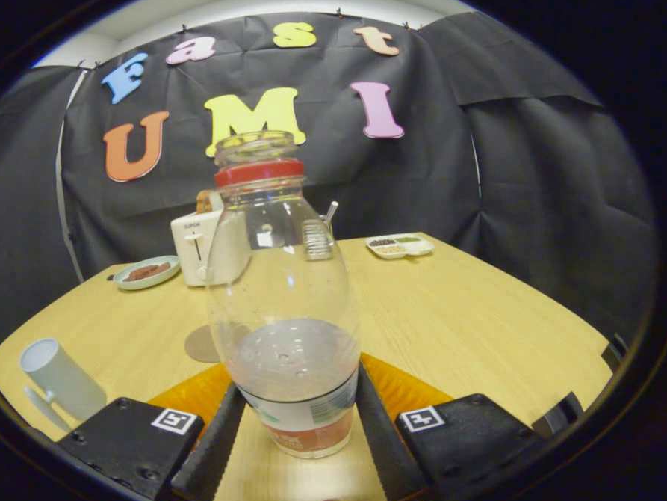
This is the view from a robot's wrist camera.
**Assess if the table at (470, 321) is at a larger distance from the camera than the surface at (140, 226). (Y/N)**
N

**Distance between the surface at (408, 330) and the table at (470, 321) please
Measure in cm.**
9.4

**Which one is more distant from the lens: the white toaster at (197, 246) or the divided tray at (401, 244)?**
divided tray

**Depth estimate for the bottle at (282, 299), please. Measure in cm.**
8.3

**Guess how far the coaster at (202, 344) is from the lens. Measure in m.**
0.257

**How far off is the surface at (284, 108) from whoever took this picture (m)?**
0.704

